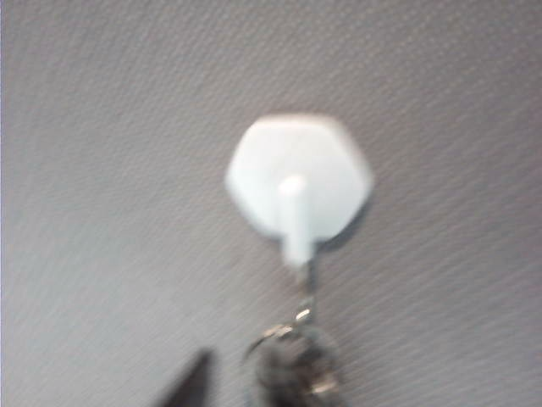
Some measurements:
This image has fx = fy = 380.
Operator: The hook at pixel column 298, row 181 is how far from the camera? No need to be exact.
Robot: 8 centimetres.
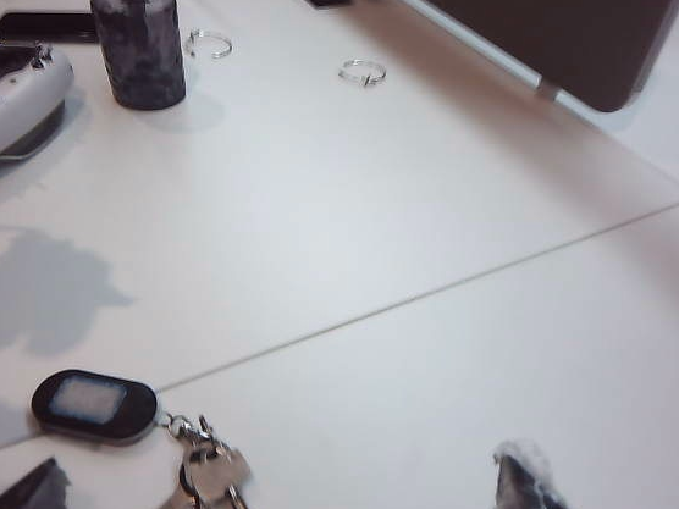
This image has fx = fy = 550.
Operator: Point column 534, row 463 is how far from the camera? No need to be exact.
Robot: 32 centimetres.
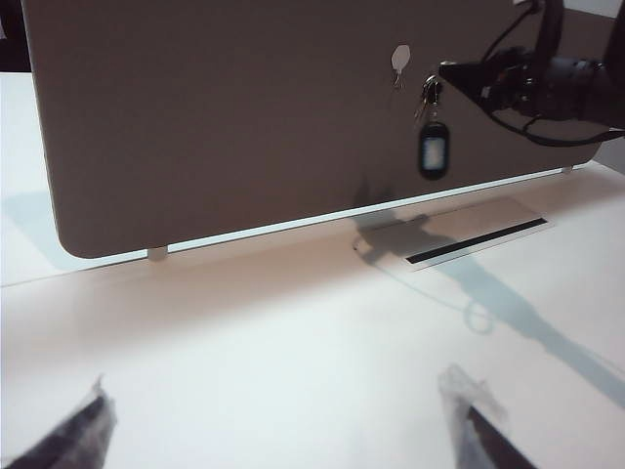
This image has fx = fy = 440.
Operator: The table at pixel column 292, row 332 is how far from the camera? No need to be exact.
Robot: 48 centimetres.
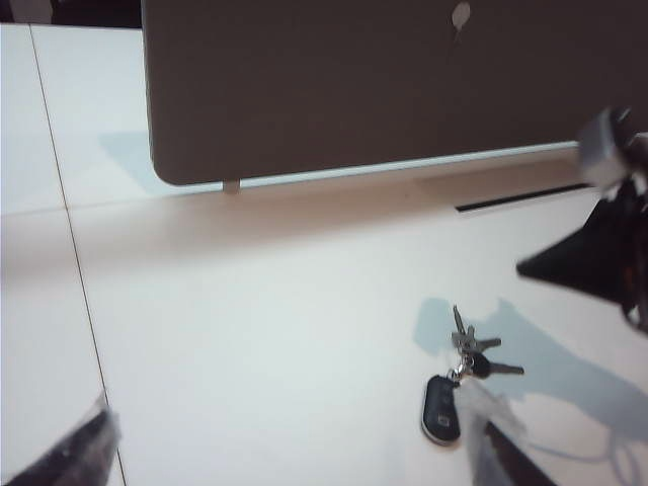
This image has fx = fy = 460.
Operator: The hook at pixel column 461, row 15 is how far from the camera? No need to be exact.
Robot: 63 centimetres.
